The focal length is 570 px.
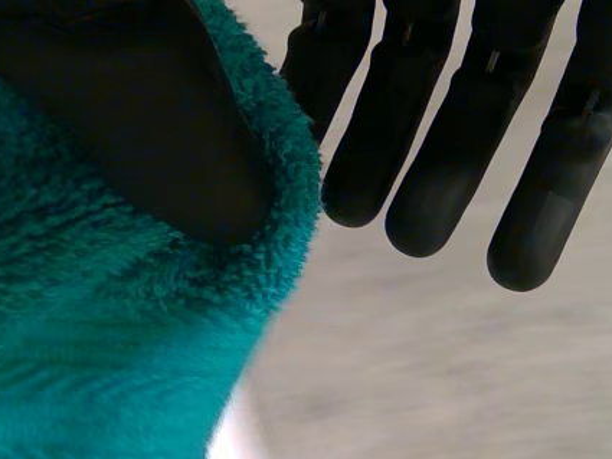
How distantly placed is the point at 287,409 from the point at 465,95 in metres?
0.40

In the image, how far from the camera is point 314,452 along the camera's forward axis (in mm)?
464

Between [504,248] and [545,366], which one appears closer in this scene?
[504,248]

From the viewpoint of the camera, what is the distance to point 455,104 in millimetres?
131

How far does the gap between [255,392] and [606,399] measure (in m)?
0.29

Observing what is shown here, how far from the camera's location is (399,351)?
1.518 ft

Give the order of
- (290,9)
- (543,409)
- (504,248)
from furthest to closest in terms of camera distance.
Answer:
(290,9) → (543,409) → (504,248)

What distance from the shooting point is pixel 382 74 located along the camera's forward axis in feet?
0.44

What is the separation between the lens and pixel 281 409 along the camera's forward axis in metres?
0.48

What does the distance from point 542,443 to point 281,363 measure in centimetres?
22.2

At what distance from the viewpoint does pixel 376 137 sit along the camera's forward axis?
0.13m

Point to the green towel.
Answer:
(20,405)

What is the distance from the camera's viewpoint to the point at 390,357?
1.521 ft

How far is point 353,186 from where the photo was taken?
0.13 meters

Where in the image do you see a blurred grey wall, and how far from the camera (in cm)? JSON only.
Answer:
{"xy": [568, 448], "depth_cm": 40.9}

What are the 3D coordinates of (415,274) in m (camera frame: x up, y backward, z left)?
(-0.038, -0.472, -0.092)

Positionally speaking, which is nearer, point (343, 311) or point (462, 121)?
point (462, 121)

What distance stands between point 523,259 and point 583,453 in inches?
14.56

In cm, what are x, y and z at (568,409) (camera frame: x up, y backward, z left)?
(-13.8, -41.5, -20.2)
